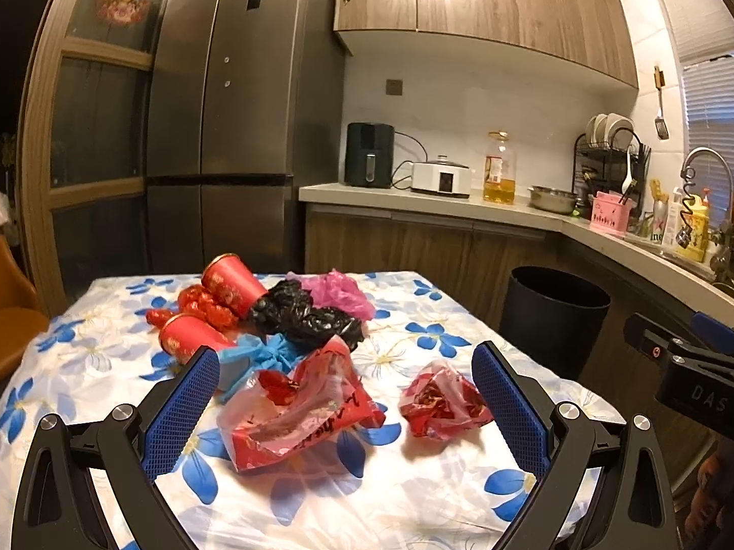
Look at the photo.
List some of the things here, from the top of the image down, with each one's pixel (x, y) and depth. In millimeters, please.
black air fryer: [369, 157]; 1272 mm
cooking oil bottle: [500, 171]; 1203 mm
metal bowl: [560, 202]; 1146 mm
red paper cup: [227, 277]; 393 mm
pink plastic bag: [335, 288]; 418 mm
red plastic bag: [195, 300]; 384 mm
black plastic bag: [287, 308]; 330 mm
black trash can: [555, 317]; 401 mm
red paper cup: [184, 334]; 285 mm
blue plastic bag: [250, 355]; 277 mm
red plastic bag: [440, 404]; 241 mm
red plastic bag: [277, 415]; 199 mm

